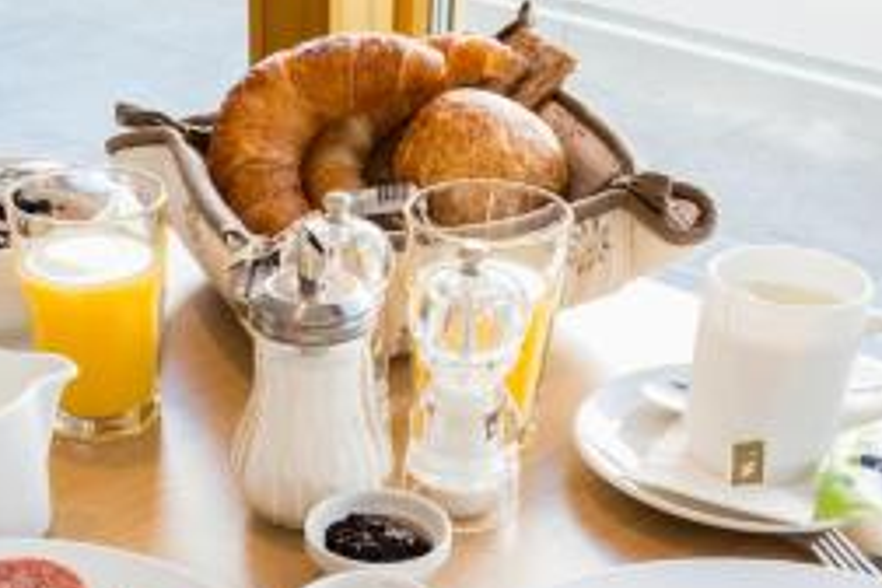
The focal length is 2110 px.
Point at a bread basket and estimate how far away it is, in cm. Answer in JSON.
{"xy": [596, 201], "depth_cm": 98.2}
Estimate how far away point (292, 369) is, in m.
0.861
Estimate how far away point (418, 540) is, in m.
0.860
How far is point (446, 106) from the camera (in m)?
1.024
